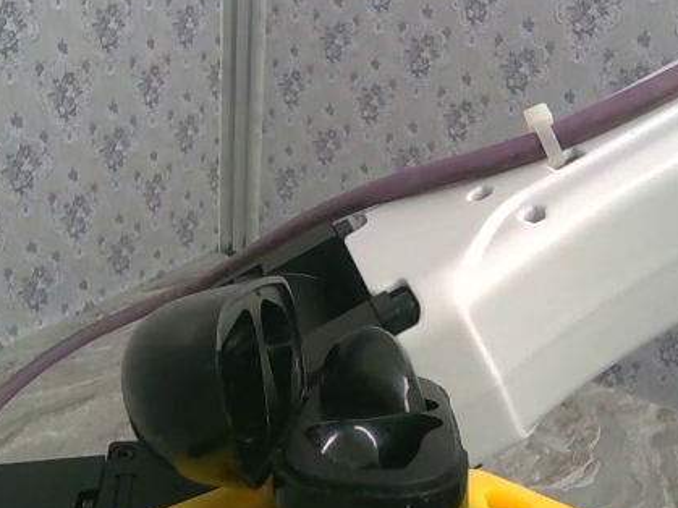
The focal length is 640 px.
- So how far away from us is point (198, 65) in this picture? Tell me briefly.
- The z-distance from the camera to point (198, 65) is 0.808 metres.
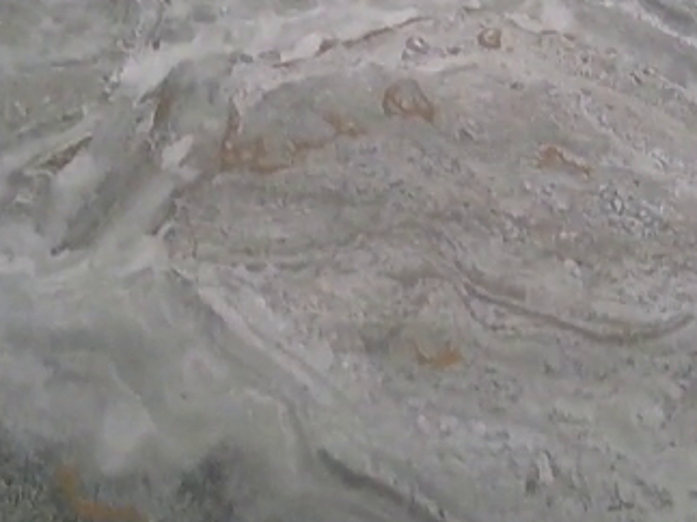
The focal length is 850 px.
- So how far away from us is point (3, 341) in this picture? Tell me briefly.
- The z-distance from the camera to point (3, 341) is 0.187 metres.
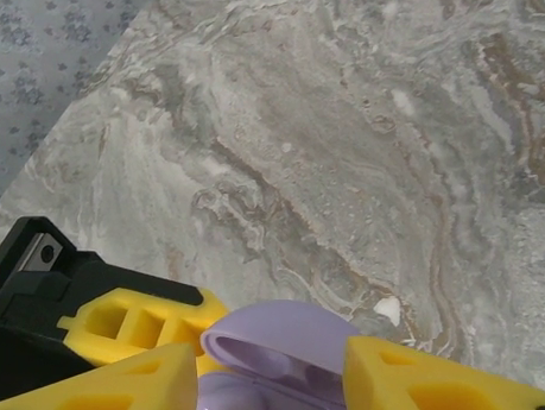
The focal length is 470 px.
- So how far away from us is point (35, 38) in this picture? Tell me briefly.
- The z-distance from the camera to point (35, 38) is 0.624 metres.
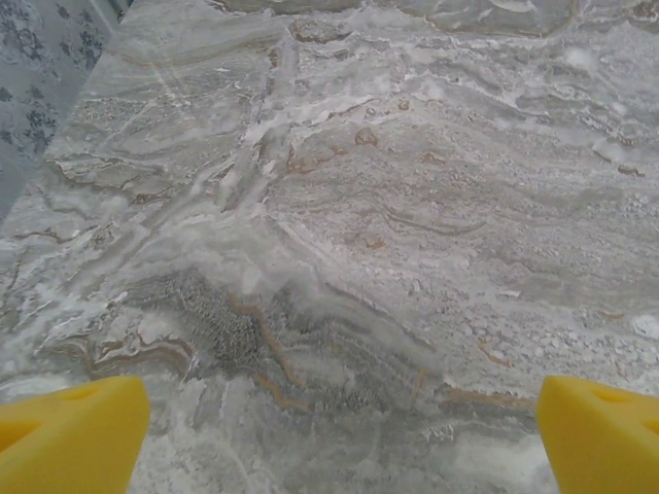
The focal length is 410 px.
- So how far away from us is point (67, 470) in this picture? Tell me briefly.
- The z-distance from the camera to point (67, 470) is 0.068 metres.
